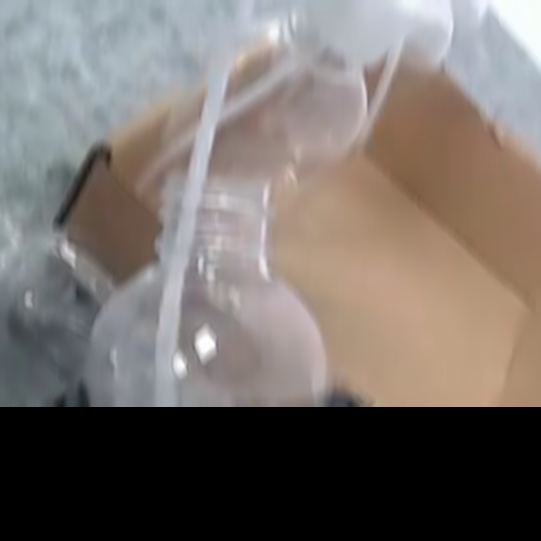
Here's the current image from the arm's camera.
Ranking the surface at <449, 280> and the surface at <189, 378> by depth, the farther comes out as the surface at <449, 280>.
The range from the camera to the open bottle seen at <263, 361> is 13.4 centimetres.
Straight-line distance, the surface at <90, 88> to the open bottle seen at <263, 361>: 15.2 centimetres.
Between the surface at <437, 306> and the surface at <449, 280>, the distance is 1.3 centimetres.
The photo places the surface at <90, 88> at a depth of 25.6 centimetres.
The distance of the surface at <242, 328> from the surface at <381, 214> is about 16.4 centimetres.
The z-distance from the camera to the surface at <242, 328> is 13.2 centimetres.
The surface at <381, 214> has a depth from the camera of 28.8 centimetres.
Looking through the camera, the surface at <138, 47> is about 27.8 centimetres away.
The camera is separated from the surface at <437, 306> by 27.9 centimetres.
